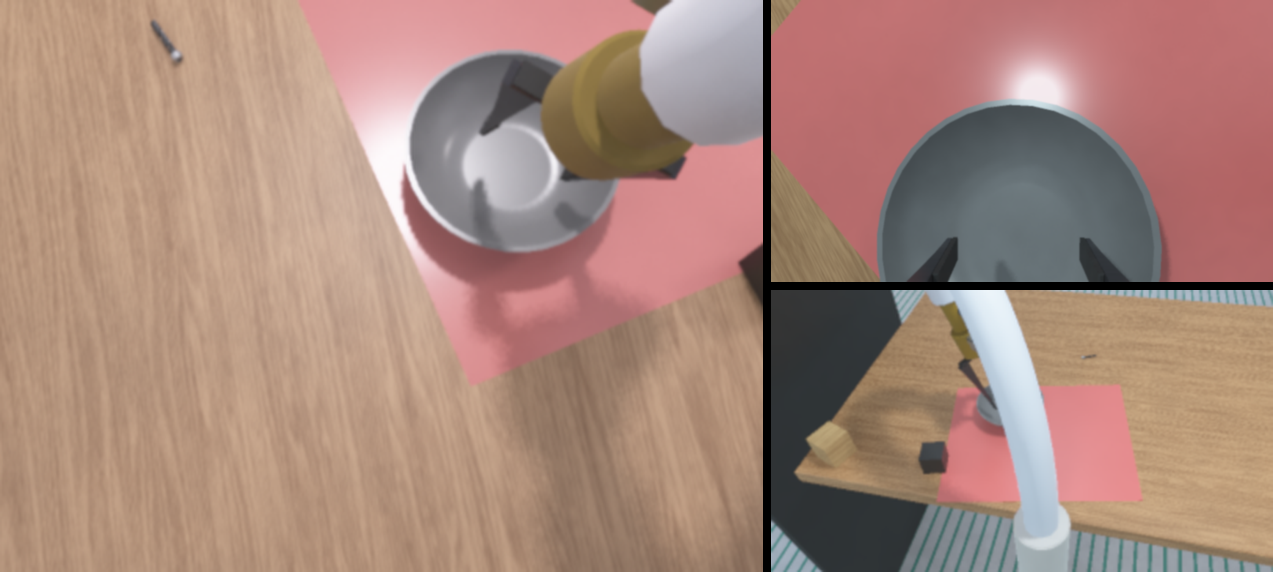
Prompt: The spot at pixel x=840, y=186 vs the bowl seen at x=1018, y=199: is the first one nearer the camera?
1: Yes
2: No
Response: 2

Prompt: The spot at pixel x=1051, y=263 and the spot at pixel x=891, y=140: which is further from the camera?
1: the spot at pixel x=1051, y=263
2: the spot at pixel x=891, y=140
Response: 2

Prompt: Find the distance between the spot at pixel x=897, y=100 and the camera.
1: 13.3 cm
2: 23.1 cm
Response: 2

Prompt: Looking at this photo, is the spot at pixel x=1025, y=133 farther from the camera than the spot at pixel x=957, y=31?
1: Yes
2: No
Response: 2

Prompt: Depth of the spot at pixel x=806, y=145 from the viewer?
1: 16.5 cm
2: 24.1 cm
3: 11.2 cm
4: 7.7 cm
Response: 2

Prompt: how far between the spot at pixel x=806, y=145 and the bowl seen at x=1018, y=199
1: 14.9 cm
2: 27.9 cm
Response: 1

